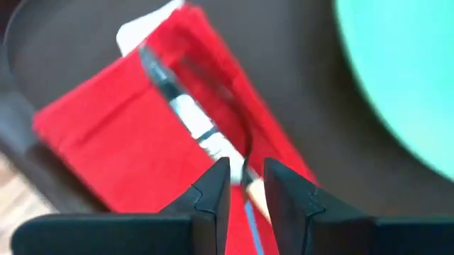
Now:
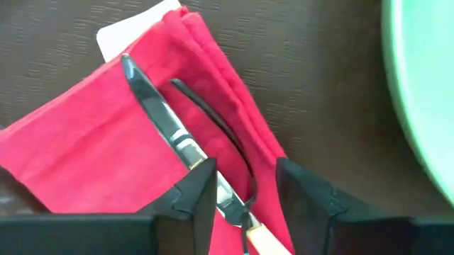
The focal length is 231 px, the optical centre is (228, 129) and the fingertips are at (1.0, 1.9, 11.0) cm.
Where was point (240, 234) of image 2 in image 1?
[241, 191]
